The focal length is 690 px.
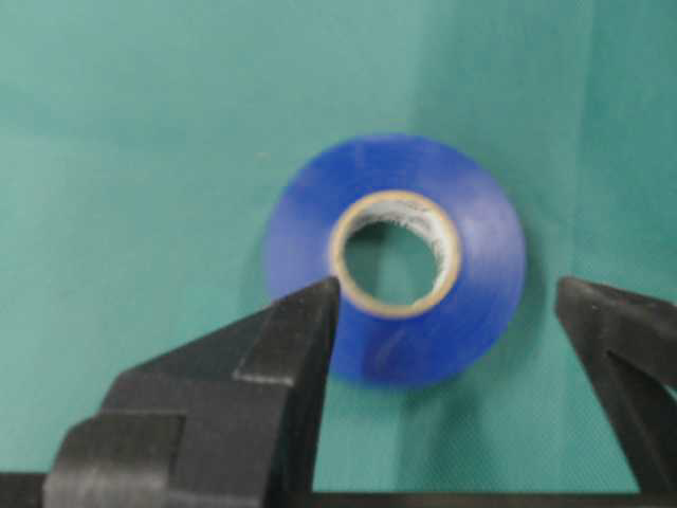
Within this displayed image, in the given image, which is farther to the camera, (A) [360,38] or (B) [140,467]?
(A) [360,38]

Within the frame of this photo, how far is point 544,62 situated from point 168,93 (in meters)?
0.127

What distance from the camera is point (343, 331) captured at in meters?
0.188

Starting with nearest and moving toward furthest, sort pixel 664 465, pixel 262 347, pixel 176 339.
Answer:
pixel 262 347 < pixel 664 465 < pixel 176 339

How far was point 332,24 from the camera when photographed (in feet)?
0.769

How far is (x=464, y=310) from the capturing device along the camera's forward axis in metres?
0.190

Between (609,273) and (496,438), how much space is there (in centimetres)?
6.3

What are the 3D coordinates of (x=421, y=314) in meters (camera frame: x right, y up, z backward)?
(0.024, -0.014, -0.189)

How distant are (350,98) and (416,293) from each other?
0.069 m

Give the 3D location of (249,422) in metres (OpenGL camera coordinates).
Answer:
(-0.010, -0.018, -0.079)

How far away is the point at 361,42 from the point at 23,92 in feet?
0.367

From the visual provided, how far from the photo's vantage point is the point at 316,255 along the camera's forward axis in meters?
0.193

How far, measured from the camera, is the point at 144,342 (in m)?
0.201

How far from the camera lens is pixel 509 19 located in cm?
23.9

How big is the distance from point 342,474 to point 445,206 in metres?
0.082

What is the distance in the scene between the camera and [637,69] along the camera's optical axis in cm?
23.6

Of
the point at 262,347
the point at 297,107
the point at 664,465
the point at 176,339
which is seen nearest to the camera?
the point at 262,347

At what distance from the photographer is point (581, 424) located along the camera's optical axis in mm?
201

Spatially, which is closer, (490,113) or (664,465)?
(664,465)

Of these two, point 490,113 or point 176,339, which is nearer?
point 176,339

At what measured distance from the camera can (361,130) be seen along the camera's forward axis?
224mm

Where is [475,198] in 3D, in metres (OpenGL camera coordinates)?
(0.041, 0.019, -0.199)

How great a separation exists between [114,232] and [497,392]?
12.5 centimetres
